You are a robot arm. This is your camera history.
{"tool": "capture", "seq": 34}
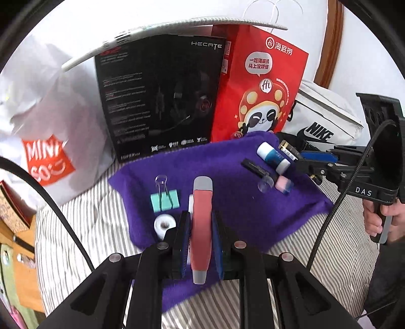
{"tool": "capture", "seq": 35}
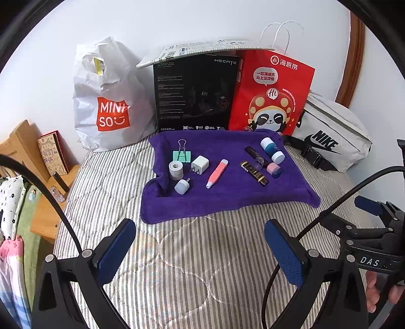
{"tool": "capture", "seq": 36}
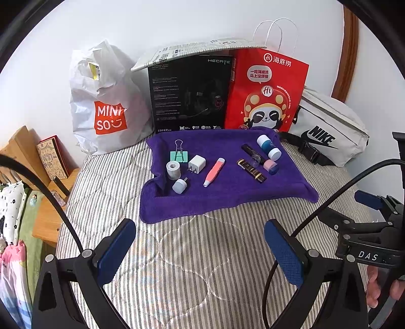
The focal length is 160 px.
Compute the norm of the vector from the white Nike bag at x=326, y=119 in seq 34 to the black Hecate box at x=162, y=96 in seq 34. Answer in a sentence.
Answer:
It's about 44.0 centimetres.
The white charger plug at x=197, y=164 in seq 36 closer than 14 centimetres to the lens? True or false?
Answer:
false
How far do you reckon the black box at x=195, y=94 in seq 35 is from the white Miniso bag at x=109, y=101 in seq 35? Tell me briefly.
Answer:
Approximately 21.3 centimetres.
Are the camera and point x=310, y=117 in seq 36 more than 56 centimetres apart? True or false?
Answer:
false
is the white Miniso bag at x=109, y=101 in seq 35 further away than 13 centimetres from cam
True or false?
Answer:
true
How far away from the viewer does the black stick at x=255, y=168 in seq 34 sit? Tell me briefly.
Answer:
Around 29.7 centimetres.
